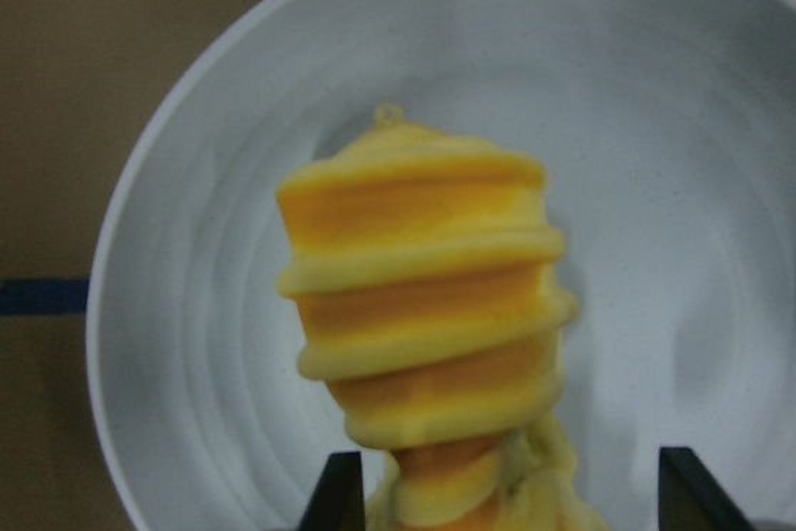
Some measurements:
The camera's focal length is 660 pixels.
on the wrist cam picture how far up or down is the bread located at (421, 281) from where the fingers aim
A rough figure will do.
The TCP, moving up or down in the tool frame to center on the bread, needs to go 5 centimeters up.
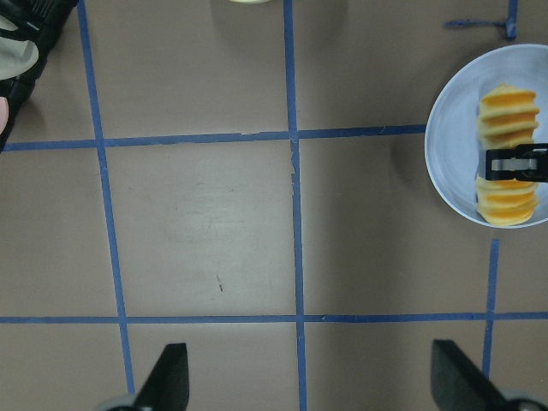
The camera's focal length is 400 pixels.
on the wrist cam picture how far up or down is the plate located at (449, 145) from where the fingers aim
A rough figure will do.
The TCP, moving up or down in the tool frame to center on the plate located at (449, 145), needs to go 9 centimeters up.
